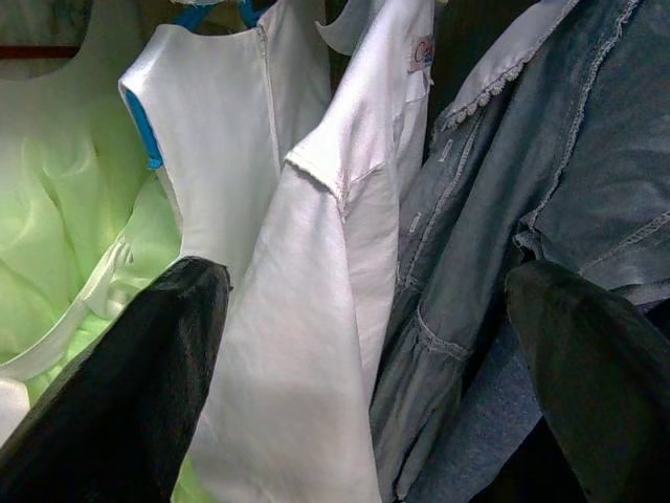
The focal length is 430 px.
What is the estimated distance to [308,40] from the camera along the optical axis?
0.334 meters

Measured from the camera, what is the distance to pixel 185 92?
23.4 centimetres

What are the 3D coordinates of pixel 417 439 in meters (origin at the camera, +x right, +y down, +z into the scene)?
(0.074, 0.175, 0.386)

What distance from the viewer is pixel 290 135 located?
345 millimetres

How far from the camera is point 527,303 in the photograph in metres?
0.094

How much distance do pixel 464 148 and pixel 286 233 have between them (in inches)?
7.49

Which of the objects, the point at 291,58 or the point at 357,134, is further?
the point at 291,58

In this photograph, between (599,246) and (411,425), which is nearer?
(599,246)

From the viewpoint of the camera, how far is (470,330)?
31.0 cm

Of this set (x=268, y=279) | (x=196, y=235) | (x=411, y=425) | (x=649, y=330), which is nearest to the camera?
(x=649, y=330)

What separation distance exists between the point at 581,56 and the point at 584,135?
1.68 inches

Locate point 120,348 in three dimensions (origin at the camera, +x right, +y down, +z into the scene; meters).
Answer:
(-0.032, 0.015, 0.062)

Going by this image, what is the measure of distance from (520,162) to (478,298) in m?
0.097

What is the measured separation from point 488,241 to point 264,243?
6.83 inches

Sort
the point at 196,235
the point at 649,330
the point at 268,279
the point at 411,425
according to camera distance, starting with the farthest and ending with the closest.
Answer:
the point at 411,425, the point at 196,235, the point at 268,279, the point at 649,330

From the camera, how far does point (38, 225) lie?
0.791 feet

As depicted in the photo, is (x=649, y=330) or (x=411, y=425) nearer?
(x=649, y=330)

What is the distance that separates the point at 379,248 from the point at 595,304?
162 millimetres

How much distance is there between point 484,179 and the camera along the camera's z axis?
0.932 feet

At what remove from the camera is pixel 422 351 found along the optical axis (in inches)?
13.27

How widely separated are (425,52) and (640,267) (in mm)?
177

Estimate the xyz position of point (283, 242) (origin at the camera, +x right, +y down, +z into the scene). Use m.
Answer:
(-0.021, -0.002, 0.170)

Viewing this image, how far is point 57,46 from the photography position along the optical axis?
268mm
